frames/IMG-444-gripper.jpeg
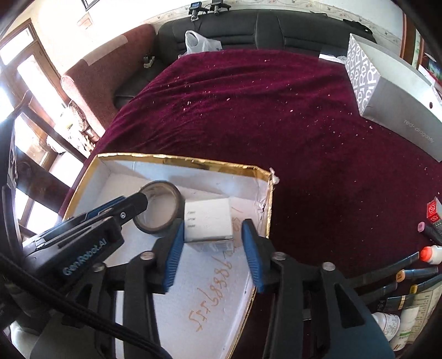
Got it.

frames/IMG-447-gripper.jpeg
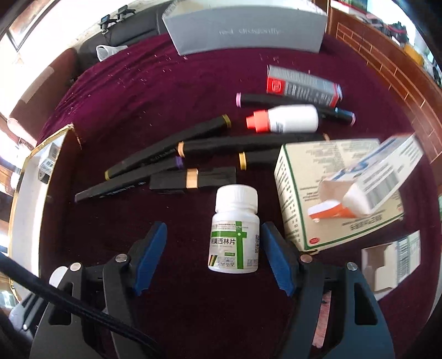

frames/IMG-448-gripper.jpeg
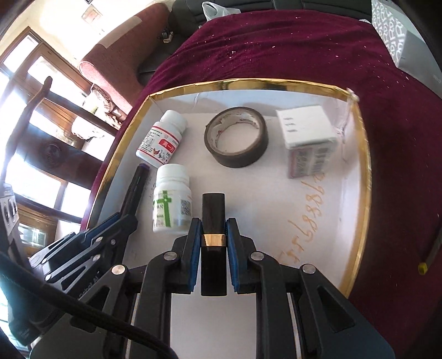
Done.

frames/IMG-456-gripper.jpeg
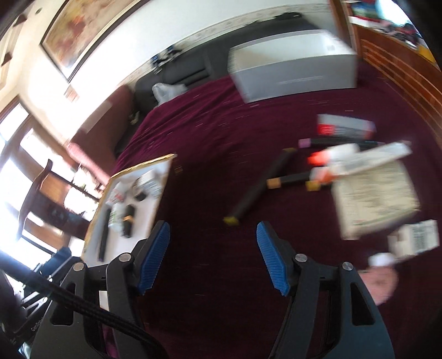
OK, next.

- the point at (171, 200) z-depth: 30.0cm
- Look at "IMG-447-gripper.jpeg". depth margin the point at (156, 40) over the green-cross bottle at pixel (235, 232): 24.3cm
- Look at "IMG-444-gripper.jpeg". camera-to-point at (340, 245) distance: 12.1cm
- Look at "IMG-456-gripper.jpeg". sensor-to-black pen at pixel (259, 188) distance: 22.9cm
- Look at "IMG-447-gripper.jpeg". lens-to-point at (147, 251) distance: 8.2cm
